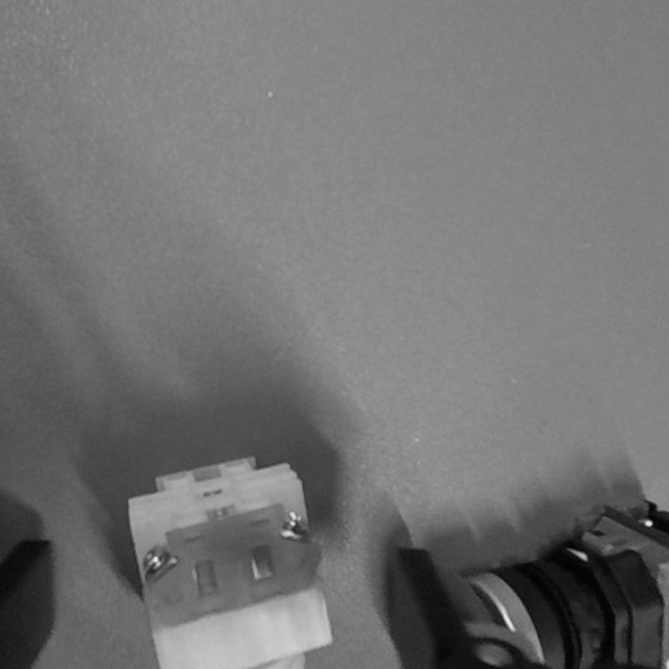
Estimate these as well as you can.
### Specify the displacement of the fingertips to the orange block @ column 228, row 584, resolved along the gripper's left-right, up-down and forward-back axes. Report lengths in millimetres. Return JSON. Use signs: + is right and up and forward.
{"right_mm": 3, "up_mm": 17, "forward_mm": -31}

